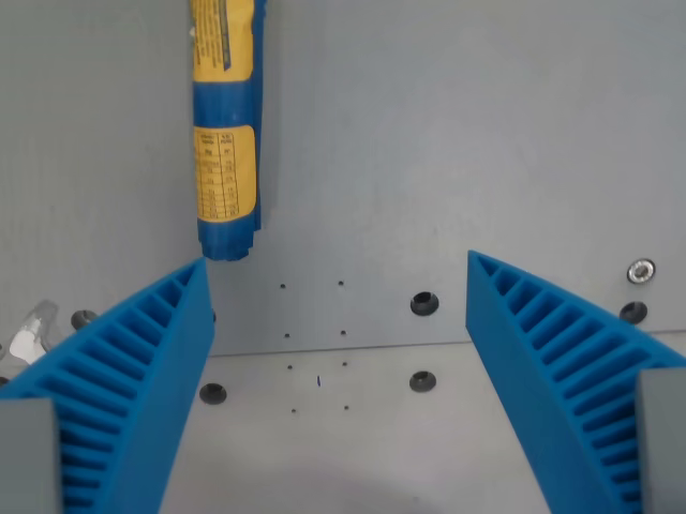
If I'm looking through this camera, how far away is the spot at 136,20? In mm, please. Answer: 328
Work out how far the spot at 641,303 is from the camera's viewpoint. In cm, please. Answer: 42
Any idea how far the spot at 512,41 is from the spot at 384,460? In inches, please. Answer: 12
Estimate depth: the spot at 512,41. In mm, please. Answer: 339
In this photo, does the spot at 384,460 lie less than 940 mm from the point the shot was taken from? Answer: Yes
